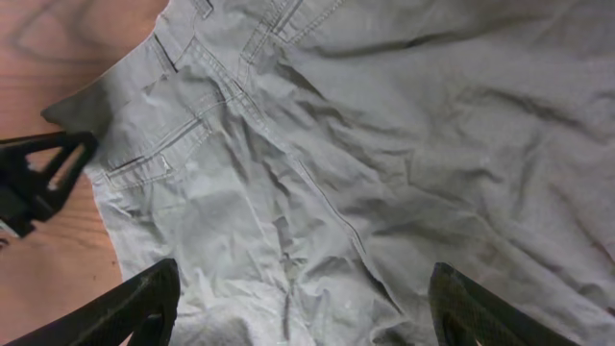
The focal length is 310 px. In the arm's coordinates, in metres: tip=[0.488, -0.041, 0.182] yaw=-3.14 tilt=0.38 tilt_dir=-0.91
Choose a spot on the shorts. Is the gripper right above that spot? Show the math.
Shorts: at (385, 144)
Spot straight below the gripper: (356, 184)
Gap right in the image ≈ 0.023 m
Gap up in the image ≈ 0.036 m
Image right, in the arm's axes = (cos(yaw), sin(yaw)) = (cos(-3.14), sin(-3.14)) = (-1.000, -0.002)
Image up, in the arm's axes = (-sin(yaw), cos(yaw)) = (0.002, -1.000)
Move = gap right × image right + gap up × image up = 0.023 × (-1.000, -0.002) + 0.036 × (0.002, -1.000) = (-0.023, -0.036) m
New position = tip + move = (0.488, -0.041) + (-0.023, -0.036) = (0.465, -0.077) m
Length of the move = √((-0.023)² + (-0.036)²) = 0.043 m
Lined up (within 0.02 m)? 0.043 ≥ 0.02, so no
